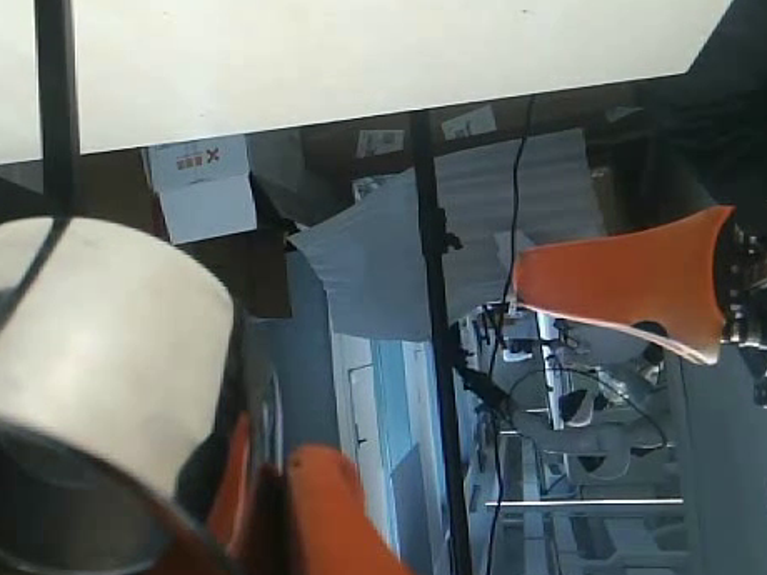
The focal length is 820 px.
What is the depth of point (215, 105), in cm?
70.8
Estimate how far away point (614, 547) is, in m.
4.366
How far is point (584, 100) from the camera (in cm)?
153.3
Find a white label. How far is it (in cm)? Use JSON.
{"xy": [474, 122], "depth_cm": 165.0}
